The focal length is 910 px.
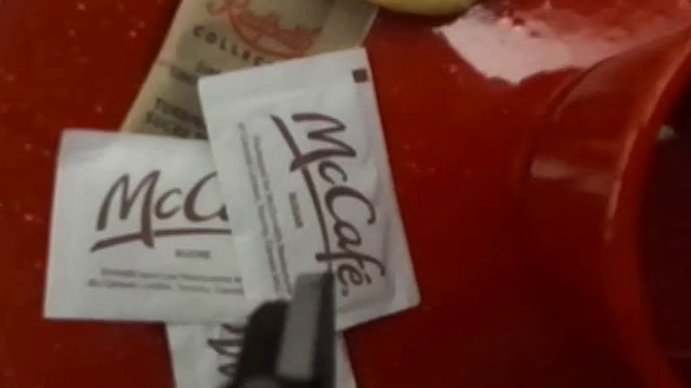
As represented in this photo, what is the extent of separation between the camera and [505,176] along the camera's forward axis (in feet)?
0.709

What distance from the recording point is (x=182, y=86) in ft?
0.669

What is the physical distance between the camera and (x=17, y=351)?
0.652 ft

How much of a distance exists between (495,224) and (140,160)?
8.3 cm

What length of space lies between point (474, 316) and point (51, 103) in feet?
0.353

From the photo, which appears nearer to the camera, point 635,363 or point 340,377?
point 635,363

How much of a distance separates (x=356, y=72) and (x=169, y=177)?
4.9 cm

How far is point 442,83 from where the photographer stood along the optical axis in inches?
8.48

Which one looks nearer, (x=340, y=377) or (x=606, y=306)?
(x=606, y=306)

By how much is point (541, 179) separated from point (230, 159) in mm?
67

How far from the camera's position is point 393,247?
0.214 m

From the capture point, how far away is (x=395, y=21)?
21.4 cm

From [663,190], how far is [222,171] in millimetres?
104

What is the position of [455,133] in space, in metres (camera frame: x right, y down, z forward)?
(0.026, -0.014, 0.216)

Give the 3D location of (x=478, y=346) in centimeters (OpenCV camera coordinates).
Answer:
(3.2, 3.7, 21.7)

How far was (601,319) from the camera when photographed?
14.6 centimetres

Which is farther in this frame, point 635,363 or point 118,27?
point 118,27

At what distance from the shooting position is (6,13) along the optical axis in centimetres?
19.5

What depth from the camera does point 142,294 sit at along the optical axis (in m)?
0.201

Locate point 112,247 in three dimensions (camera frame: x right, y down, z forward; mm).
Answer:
(-50, 12, 200)

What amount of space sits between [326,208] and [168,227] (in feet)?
0.116
